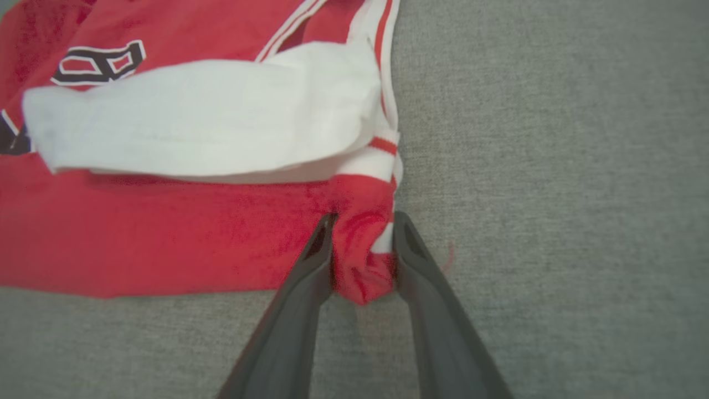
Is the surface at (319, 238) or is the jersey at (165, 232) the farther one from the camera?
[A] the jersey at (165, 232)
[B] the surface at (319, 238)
[A] the jersey at (165, 232)

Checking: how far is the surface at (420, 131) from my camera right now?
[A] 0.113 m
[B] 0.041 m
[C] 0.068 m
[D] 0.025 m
[A] 0.113 m

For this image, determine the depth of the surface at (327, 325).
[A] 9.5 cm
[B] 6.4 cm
[A] 9.5 cm

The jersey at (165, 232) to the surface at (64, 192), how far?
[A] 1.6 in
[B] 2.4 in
[B] 2.4 in

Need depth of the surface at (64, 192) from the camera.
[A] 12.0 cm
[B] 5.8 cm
[A] 12.0 cm

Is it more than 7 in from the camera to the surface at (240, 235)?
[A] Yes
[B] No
[B] No

